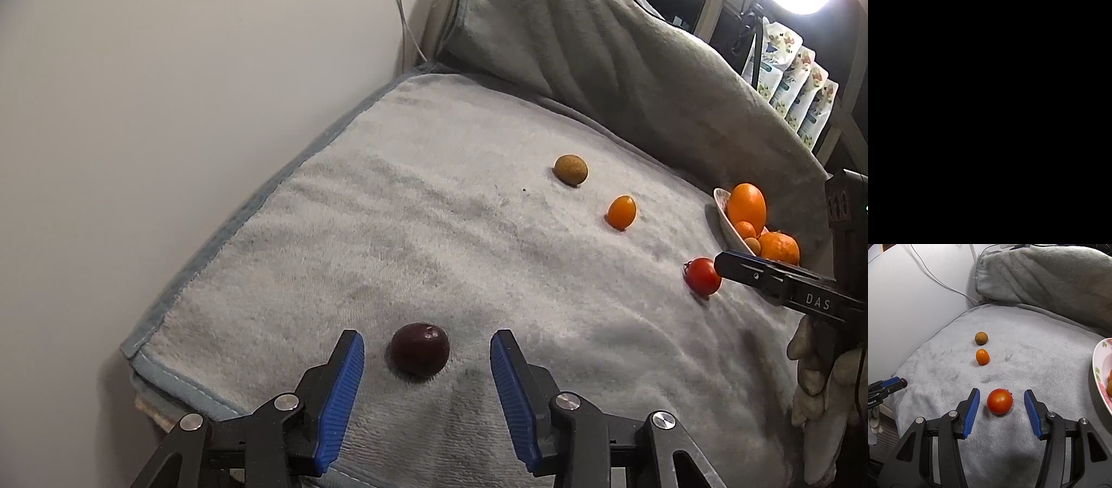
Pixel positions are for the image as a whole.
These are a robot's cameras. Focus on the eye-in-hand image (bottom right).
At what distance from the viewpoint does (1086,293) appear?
0.14 m

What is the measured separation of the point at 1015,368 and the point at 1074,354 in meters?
0.11

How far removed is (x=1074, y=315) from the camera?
203 mm

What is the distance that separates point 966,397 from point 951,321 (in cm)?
31.0

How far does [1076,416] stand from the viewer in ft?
0.34

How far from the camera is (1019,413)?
133 mm

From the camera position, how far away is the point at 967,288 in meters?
0.36

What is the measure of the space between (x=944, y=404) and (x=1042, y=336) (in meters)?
0.22

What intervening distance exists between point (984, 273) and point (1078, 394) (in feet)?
1.39

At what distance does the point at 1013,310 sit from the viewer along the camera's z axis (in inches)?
12.36

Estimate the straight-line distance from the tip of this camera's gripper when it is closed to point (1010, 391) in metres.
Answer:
0.03

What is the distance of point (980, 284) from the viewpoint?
0.32 metres

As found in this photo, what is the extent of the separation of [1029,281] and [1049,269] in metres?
0.07

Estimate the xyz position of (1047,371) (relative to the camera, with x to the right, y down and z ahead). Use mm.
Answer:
(88, 9, 160)

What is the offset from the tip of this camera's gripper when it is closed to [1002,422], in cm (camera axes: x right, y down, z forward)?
(0.1, 3.7, 0.2)

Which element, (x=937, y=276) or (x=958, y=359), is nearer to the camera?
(x=958, y=359)

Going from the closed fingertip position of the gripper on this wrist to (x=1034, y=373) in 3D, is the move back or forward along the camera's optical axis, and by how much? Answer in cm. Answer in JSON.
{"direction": "forward", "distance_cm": 3.6}

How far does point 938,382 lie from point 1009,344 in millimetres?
155

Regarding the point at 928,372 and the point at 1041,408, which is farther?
the point at 928,372

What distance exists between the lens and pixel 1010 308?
327 millimetres

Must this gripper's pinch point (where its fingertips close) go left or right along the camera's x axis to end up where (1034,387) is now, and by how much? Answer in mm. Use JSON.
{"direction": "right", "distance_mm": 48}

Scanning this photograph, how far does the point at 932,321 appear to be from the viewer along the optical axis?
1.109 feet

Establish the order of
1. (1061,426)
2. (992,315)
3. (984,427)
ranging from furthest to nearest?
(992,315) → (984,427) → (1061,426)

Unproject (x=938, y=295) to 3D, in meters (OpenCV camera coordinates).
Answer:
(-0.177, -0.232, 0.307)

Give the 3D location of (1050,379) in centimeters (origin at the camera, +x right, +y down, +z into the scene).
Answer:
(8.6, 2.1, 15.0)

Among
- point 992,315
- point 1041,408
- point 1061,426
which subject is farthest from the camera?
point 992,315

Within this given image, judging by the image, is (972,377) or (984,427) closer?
(984,427)
